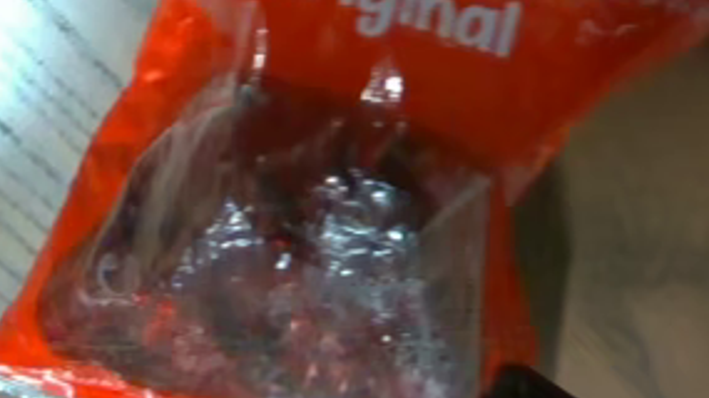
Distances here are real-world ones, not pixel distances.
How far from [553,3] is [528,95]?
0.46 inches

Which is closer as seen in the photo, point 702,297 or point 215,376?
point 215,376

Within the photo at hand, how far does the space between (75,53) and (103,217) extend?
3.7cm

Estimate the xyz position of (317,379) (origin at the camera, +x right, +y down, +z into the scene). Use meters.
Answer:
(-0.007, 0.029, 0.133)

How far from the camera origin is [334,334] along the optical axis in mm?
125

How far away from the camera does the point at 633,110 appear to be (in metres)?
0.161

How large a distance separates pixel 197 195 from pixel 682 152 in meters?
0.098

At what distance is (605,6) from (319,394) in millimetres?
73

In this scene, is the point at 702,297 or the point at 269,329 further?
the point at 702,297

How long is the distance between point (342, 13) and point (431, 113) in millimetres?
17

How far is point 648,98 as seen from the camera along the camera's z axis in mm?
160

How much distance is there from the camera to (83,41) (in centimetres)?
14.4

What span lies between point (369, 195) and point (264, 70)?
2.2 cm

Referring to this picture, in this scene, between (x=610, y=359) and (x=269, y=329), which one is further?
(x=610, y=359)

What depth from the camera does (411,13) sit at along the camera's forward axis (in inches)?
4.03

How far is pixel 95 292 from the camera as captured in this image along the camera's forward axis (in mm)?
130

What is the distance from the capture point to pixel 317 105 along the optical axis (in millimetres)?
107

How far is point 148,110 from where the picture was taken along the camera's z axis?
0.416 feet

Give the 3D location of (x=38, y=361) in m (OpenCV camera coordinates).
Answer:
(-0.060, 0.031, 0.148)

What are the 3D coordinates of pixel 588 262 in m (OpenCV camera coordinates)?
(0.046, 0.012, 0.175)

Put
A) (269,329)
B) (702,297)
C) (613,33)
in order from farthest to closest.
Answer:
(702,297) → (269,329) → (613,33)

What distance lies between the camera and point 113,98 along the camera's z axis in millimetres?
149

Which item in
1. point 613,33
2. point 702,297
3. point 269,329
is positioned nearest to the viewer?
point 613,33
